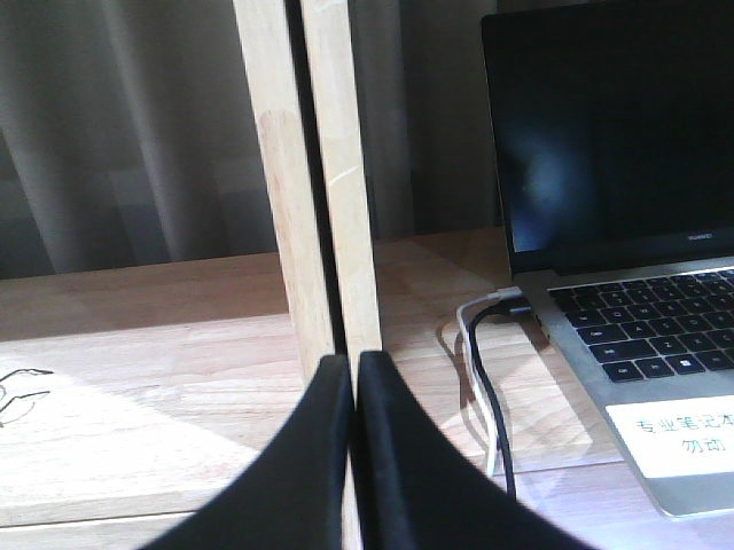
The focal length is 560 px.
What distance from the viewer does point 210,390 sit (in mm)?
389

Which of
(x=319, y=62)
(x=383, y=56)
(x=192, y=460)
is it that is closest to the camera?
(x=319, y=62)

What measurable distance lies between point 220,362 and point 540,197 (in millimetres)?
281

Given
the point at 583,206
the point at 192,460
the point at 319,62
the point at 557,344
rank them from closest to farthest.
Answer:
the point at 319,62, the point at 192,460, the point at 557,344, the point at 583,206

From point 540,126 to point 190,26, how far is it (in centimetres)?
35.0

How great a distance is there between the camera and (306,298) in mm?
264

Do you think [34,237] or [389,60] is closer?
[389,60]

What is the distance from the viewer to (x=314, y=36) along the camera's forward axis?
0.221 meters

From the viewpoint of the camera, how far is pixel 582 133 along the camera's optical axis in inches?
18.05

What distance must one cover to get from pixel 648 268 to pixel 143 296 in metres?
0.433

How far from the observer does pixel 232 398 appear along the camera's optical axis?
14.91 inches

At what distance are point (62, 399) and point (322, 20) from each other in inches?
12.74

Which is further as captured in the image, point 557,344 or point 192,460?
point 557,344

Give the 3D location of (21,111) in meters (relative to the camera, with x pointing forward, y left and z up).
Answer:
(0.580, 0.339, 0.141)

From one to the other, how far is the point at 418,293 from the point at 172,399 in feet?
0.690

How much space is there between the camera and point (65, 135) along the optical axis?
598 millimetres

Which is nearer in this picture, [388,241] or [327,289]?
[327,289]

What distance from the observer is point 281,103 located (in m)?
0.226

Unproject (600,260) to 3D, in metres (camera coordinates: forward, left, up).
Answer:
(0.460, -0.198, -0.008)

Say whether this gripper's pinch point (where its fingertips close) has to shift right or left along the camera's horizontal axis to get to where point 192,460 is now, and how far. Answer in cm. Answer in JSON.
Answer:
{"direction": "left", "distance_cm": 9.6}

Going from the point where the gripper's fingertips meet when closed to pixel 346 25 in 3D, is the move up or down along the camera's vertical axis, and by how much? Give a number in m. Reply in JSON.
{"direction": "up", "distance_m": 0.116}

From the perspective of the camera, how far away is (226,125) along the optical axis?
607 millimetres

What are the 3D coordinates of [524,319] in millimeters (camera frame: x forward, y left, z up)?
(428, -127, -52)

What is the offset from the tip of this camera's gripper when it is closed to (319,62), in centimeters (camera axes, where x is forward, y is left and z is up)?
(10.5, 1.4, 10.5)

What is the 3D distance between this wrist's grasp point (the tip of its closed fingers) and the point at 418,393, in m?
0.258

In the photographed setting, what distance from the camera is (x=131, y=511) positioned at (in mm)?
318

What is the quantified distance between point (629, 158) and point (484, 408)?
0.829ft
